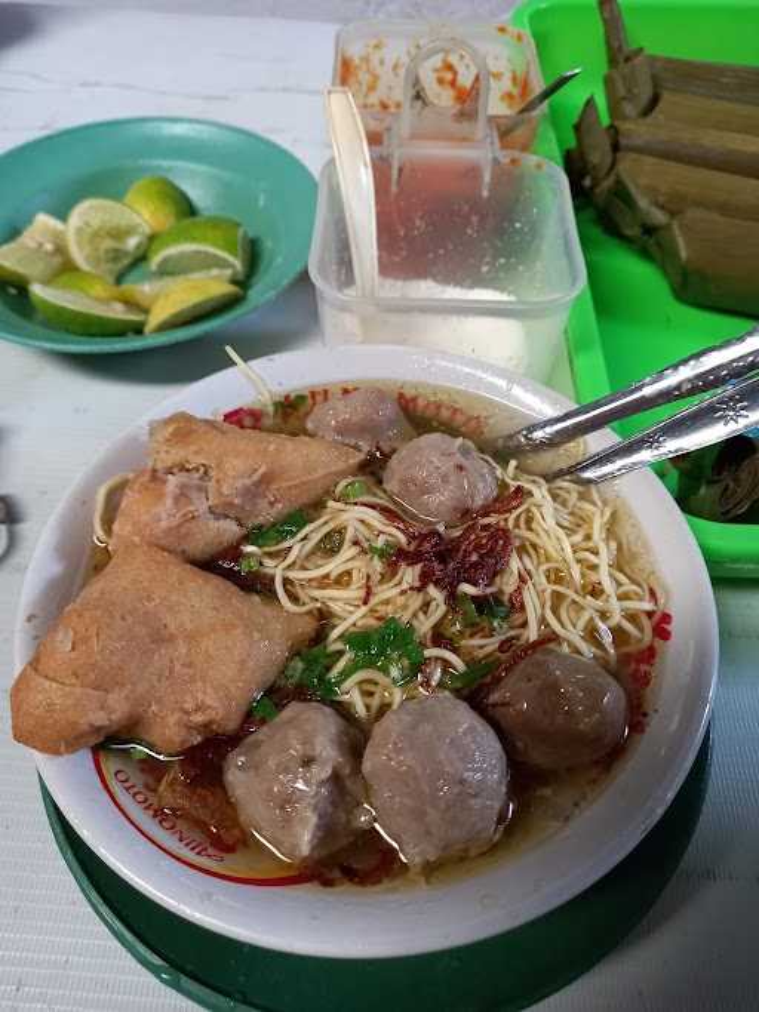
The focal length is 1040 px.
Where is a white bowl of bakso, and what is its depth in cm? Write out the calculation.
Position in the image: (362, 654)
Edges: (18, 630), (712, 683)
Size in pixels = √((712 − 18)² + (683 − 630)²) = 696 px
True size ≈ 19.8 cm
Distance = focal length × true size ÷ size in pixels = 1040 × 19.8 ÷ 696 = 29.6 cm
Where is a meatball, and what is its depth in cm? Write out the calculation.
Position in the image: (436, 780)
Edges: (418, 698), (452, 855)
Size in pixels = √((452 − 418)² + (855 − 698)²) = 161 px
True size ≈ 4.2 cm
Distance = focal length × true size ÷ size in pixels = 1040 × 4.2 ÷ 161 = 27.1 cm
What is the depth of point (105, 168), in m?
0.51
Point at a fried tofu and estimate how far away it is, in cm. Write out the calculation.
Position in the image: (153, 657)
Edges: (11, 701), (313, 618)
Size in pixels = √((313 − 11)² + (701 − 618)²) = 313 px
True size ≈ 8.6 cm
Distance = focal length × true size ÷ size in pixels = 1040 × 8.6 ÷ 313 = 28.6 cm
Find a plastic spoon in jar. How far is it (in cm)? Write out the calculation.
Position in the image: (355, 185)
Edges: (340, 88), (369, 295)
Size in pixels = √((369 − 340)² + (295 − 88)²) = 209 px
True size ≈ 7.9 cm
Distance = focal length × true size ÷ size in pixels = 1040 × 7.9 ÷ 209 = 39.3 cm
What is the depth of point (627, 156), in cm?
51.1
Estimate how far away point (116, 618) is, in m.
0.29
